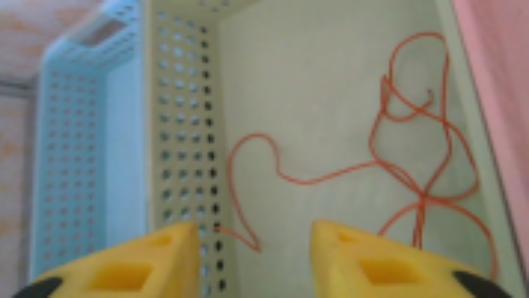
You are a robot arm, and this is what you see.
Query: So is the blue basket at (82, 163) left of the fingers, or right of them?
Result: Left
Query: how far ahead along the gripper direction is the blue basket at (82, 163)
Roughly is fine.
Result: 28 centimetres
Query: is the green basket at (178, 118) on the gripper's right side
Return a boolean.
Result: False
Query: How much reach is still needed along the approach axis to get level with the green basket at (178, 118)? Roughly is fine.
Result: 19 centimetres
